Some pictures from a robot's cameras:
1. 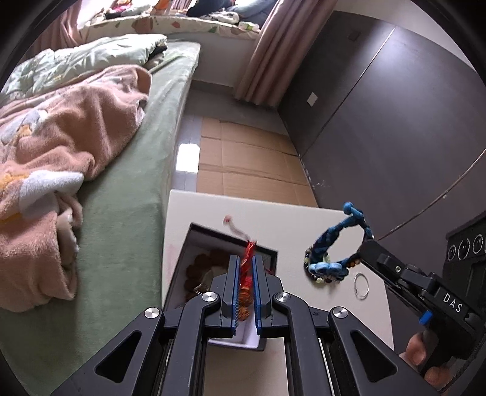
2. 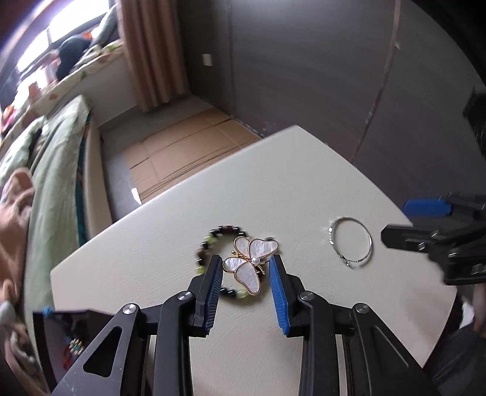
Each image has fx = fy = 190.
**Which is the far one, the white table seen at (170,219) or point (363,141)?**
Point (363,141)

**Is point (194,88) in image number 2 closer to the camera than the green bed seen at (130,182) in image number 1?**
No

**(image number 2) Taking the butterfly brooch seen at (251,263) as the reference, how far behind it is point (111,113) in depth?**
93.6 centimeters

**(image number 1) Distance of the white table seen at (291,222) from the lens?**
32.1 centimeters

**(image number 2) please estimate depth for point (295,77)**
54.3 centimeters

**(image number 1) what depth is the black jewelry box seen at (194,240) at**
20.5 centimeters

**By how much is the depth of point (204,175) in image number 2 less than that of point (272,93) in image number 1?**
114.5 centimeters

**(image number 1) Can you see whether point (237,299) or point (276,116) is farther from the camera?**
Point (276,116)

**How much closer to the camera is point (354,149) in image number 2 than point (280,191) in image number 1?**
47.9 centimeters

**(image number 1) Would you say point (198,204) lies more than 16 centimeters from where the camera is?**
Yes

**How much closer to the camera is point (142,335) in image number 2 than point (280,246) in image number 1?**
23.2 centimeters

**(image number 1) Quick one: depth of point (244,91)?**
128.5 centimeters

